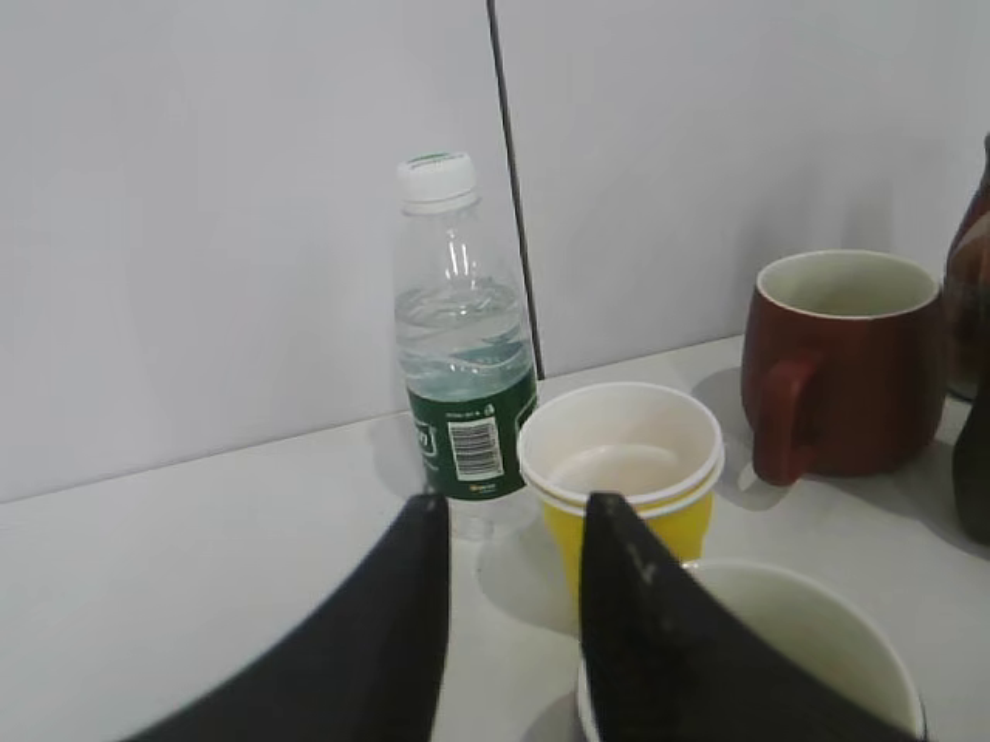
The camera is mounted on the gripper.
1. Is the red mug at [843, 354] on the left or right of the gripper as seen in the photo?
Right.
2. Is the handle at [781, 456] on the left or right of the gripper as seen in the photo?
Right.
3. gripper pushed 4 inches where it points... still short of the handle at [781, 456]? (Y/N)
Y.
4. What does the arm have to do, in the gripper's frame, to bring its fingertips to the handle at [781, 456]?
4.7 inches right, 3.4 inches down, 7.4 inches forward.
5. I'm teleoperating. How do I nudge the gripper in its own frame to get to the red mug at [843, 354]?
5.7 inches right, 1.8 inches down, 8.0 inches forward.
